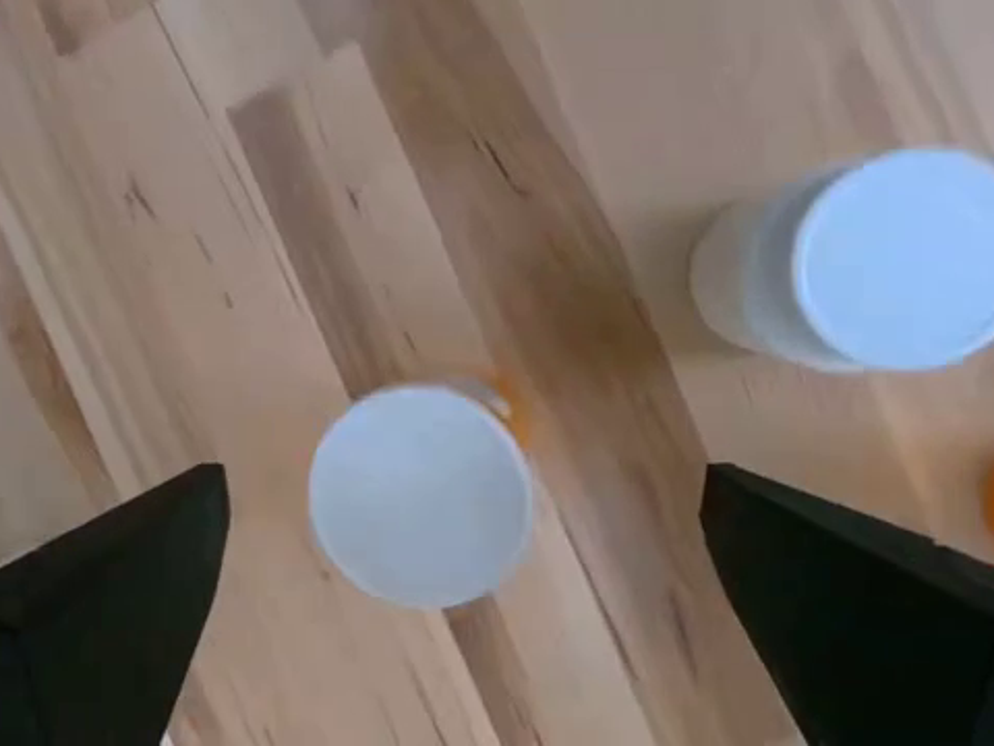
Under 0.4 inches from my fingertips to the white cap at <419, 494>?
No.
